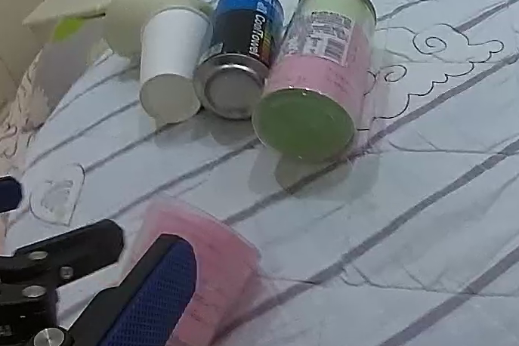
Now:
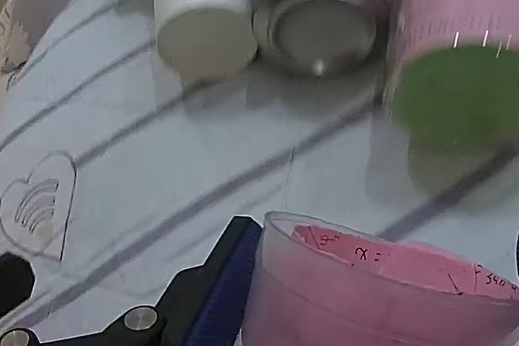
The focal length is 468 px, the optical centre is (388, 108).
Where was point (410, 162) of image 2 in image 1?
[276, 169]
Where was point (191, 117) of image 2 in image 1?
[158, 144]
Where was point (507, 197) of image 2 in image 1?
[327, 188]
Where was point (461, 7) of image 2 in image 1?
[285, 73]
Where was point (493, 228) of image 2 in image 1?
[310, 205]
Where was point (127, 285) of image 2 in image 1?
hidden
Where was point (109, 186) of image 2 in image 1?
[104, 183]
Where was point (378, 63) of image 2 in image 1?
hidden
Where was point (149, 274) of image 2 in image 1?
hidden
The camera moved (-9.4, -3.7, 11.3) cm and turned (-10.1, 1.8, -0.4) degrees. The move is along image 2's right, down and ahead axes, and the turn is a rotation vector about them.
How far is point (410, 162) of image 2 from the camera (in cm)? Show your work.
In image 1: (276, 169)
Lens distortion: small
Corrected for the turn = (276, 169) rotated by (10.1, -1.8, 0.4) degrees = (261, 85)
Parallax in x = 261 - 410 = -149 px
Pixels from centre = 261 - 388 = -127 px
Depth = (focal length · move right - pixels from centre · move ahead) / parallax = (468 · (-9.4) - (-127) · 11.3) / (-149) = (-4399.2 - (-1435.1)) / (-149) = -2964.1 / (-149) = 19.9 cm
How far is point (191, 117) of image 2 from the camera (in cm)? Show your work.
In image 1: (158, 144)
Lens distortion: too large to triangulate
Depth ≈ 22.0 cm
